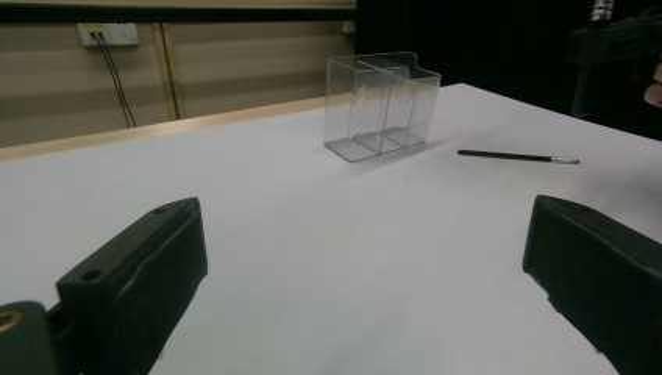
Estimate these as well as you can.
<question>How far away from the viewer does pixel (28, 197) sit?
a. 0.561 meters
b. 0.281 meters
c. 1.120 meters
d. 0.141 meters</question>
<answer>b. 0.281 meters</answer>
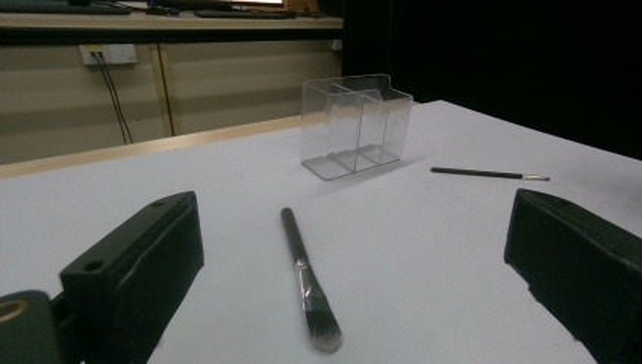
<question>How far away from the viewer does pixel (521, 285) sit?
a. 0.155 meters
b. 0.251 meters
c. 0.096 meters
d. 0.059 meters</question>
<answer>b. 0.251 meters</answer>
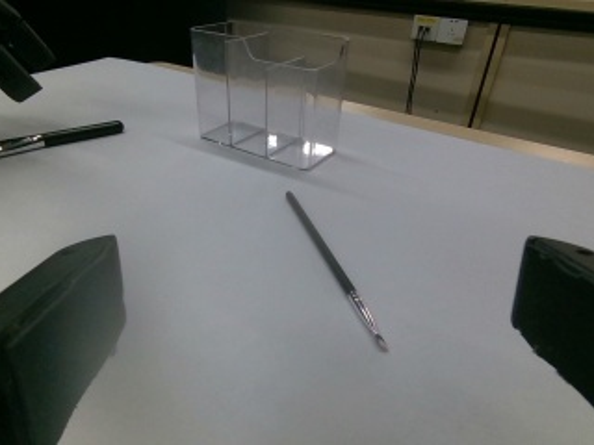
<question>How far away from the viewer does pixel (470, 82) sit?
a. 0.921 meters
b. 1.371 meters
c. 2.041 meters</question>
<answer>b. 1.371 meters</answer>
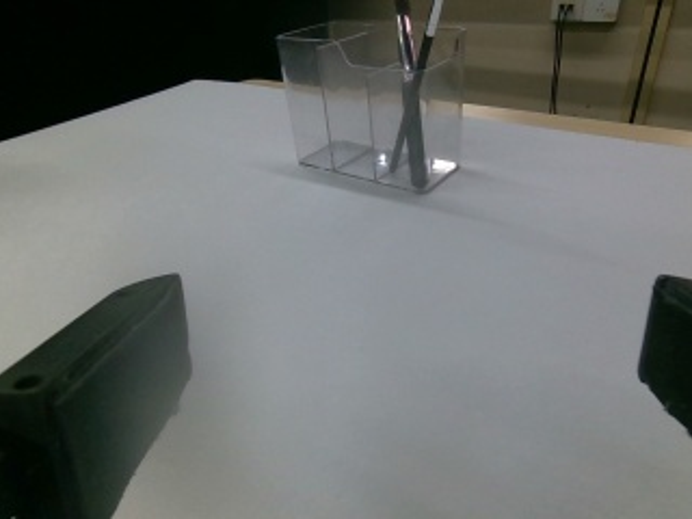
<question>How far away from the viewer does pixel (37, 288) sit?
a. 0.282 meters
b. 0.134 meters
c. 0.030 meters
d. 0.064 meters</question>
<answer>a. 0.282 meters</answer>
